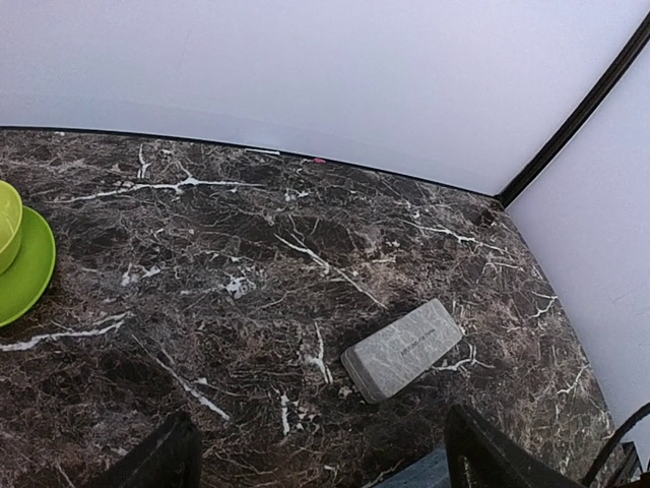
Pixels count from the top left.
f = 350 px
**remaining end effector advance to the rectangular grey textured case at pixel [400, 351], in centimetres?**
21.7

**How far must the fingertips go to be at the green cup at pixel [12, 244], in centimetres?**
31.5

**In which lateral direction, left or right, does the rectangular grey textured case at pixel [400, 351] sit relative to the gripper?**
right

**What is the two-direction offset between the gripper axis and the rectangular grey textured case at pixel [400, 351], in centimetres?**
8.7 right and 16.1 down

